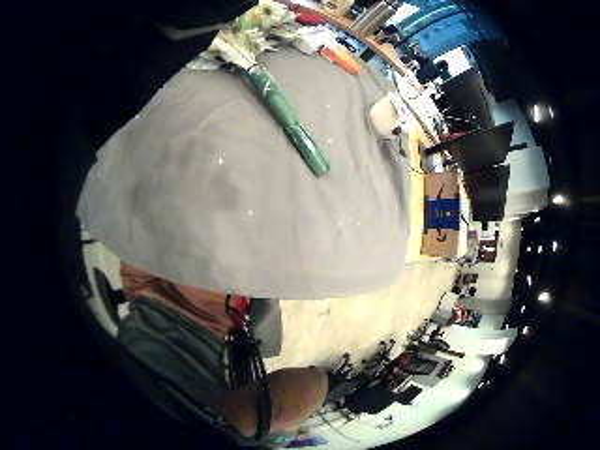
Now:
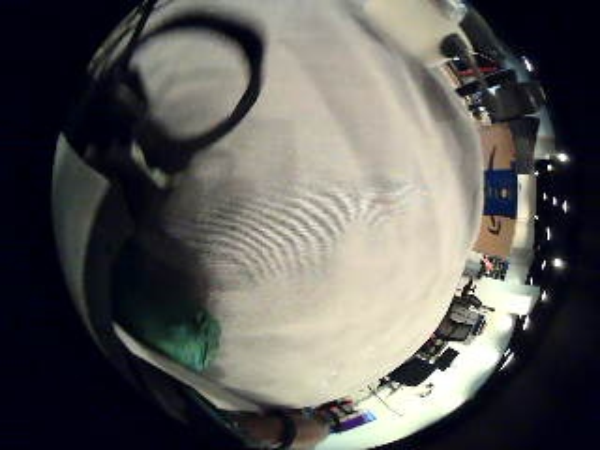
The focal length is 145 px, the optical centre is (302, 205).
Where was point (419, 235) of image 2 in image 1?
[394, 244]
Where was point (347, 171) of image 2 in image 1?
[362, 190]
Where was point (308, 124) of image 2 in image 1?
[352, 166]
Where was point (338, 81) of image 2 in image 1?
[367, 150]
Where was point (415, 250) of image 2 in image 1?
[391, 252]
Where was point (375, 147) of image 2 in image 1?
[376, 185]
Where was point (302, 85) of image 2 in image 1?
[353, 149]
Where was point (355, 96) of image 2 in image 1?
[372, 159]
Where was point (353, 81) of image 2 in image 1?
[373, 151]
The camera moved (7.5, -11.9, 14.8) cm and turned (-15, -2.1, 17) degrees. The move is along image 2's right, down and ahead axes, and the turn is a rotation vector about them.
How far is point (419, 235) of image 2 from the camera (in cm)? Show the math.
Same point in image 1: (394, 244)
Lens distortion: too large to triangulate
Depth by eye ~ 20.9 cm
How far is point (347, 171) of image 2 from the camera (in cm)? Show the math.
Same point in image 1: (362, 190)
Lens distortion: small
With the camera's turn undone = (362, 190) rotated by (15, 2.1, -17) degrees = (360, 129)
Disparity in y = 129 - 171 = -42 px
Pixels from centre = 129 - 205 = -76 px
Depth = (focal length * move down - pixels from centre * move ahead) / disparity = (145 * (-11.9) - (-76) * 14.8) / (-42) = (-1725.5 - (-1124.8)) / (-42) = -600.7 / (-42) = 14.3 cm
